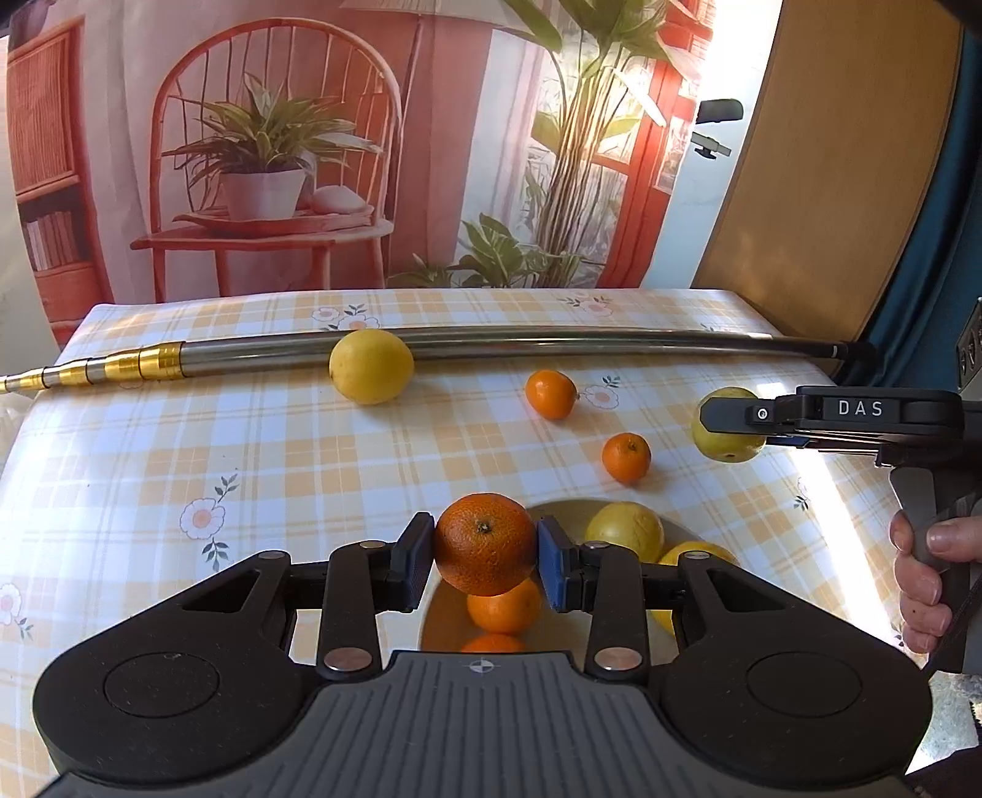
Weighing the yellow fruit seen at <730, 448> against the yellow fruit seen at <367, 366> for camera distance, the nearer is the yellow fruit seen at <730, 448>.
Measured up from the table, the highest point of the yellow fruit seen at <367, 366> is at 5.1cm.
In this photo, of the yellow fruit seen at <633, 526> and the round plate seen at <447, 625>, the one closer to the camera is the round plate.
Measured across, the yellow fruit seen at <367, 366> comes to 5.6cm.
